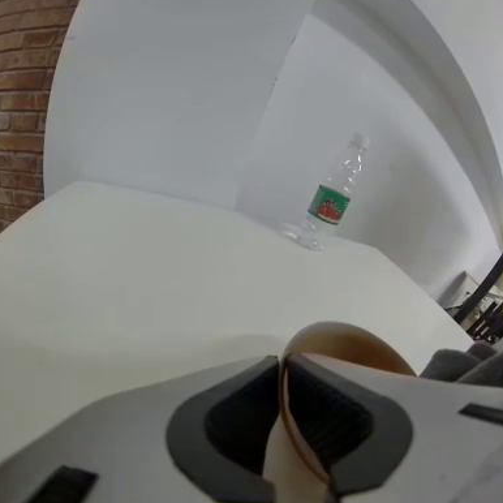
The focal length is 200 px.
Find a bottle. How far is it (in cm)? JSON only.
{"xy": [332, 198], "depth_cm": 32.6}
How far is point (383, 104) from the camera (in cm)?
49.8
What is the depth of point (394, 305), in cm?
32.1
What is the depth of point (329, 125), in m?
0.501
